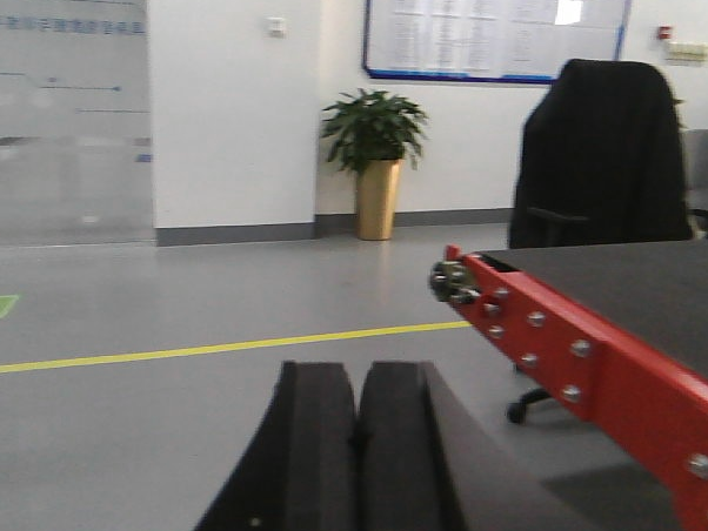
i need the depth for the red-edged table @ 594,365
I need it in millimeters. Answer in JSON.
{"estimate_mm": 628}
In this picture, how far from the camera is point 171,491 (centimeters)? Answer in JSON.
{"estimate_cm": 145.6}
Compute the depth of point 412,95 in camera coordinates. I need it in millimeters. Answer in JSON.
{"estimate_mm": 3821}
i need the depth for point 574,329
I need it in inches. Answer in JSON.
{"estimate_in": 26.0}
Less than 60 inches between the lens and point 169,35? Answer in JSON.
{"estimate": false}
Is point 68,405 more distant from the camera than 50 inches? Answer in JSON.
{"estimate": true}
